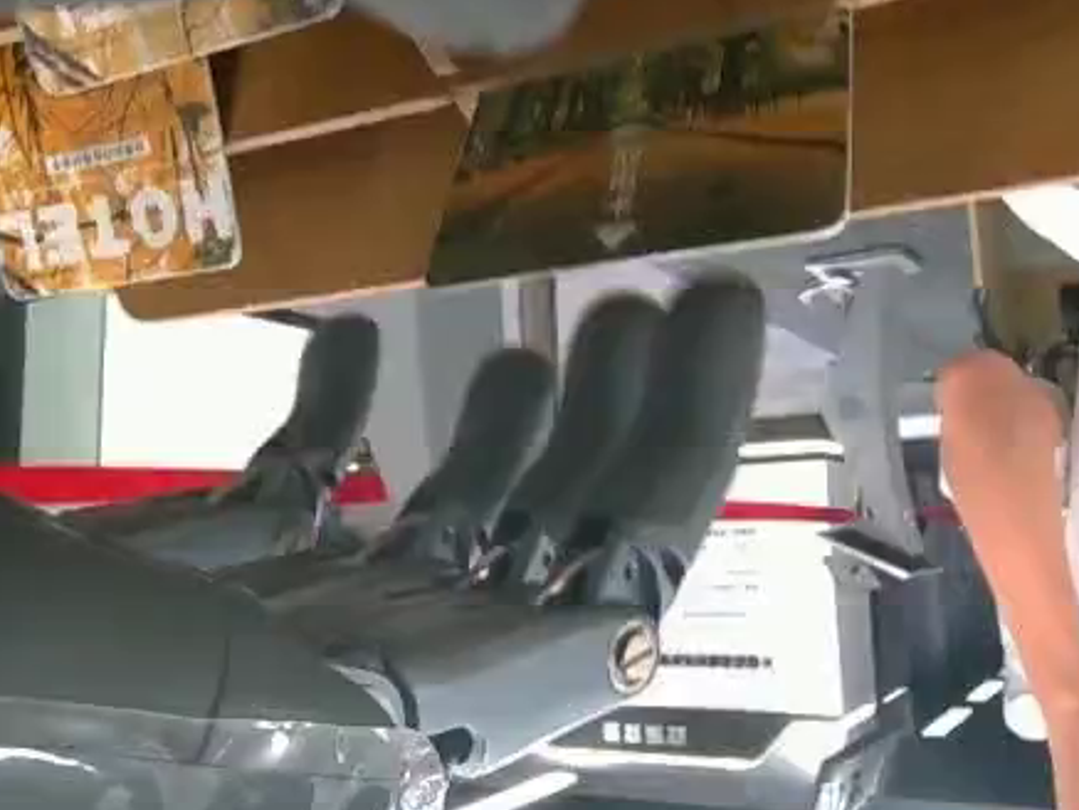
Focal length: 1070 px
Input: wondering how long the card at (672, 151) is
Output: 0.055 metres
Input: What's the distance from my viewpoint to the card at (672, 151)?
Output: 0.141 metres
